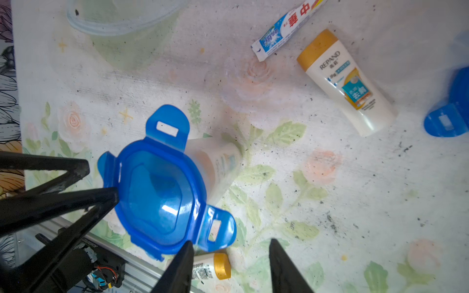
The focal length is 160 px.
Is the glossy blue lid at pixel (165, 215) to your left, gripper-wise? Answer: Yes.
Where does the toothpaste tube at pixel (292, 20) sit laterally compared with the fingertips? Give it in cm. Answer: right 7.1
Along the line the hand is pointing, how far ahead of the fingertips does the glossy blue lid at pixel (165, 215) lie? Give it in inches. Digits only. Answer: 0.9
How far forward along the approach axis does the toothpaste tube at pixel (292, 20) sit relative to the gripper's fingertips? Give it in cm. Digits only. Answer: 17.4
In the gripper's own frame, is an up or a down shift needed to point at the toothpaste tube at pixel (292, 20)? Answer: up
